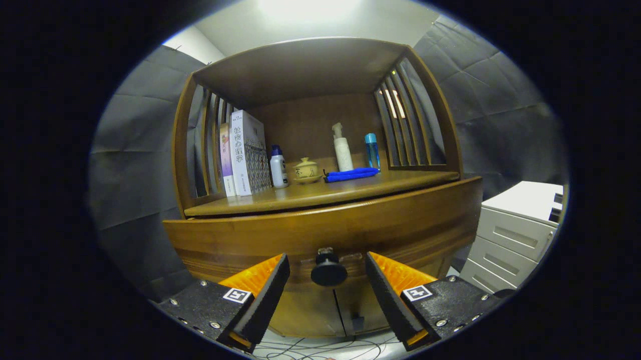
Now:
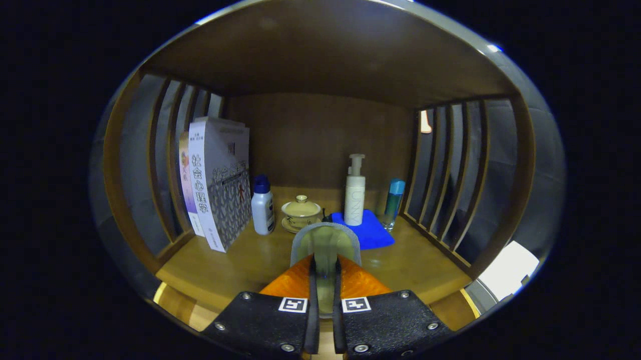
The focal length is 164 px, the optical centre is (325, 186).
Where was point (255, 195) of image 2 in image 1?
[272, 157]
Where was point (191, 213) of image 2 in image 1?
[226, 176]
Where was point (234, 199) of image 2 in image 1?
[258, 163]
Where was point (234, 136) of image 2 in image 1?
[256, 125]
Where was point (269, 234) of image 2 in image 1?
[284, 186]
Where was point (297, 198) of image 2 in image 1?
[302, 159]
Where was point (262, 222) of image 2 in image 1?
[279, 175]
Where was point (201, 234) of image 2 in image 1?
[231, 190]
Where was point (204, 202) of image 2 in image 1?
[241, 154]
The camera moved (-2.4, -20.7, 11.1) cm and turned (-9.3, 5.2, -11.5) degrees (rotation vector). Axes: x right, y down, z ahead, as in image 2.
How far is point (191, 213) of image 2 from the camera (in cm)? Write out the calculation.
Match in image 1: (226, 176)
Lens distortion: too large to triangulate
Estimated depth ~ 23.2 cm
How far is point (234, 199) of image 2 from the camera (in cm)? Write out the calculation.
Match in image 1: (258, 163)
Lens distortion: too large to triangulate
Estimated depth ~ 27.5 cm
